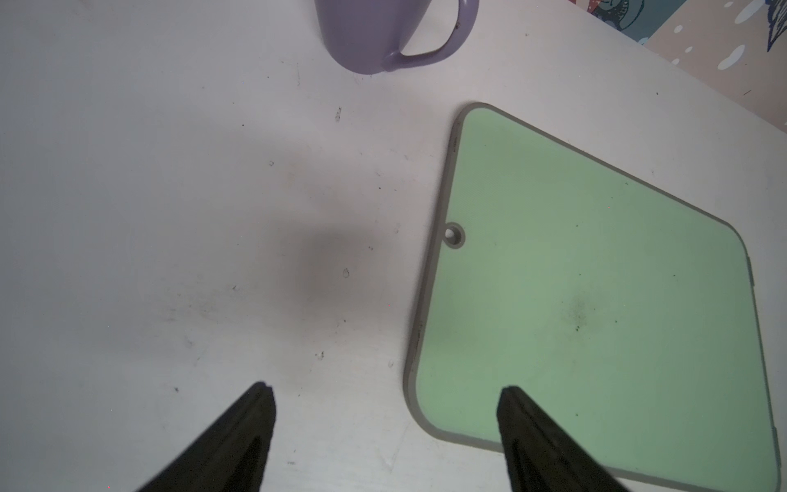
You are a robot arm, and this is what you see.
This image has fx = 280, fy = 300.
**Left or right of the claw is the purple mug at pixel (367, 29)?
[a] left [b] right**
[a] left

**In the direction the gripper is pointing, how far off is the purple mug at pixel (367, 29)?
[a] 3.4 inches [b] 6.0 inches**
[b] 6.0 inches

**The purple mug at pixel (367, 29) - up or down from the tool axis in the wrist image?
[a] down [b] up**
[b] up

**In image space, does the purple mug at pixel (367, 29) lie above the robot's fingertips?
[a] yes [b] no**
[a] yes

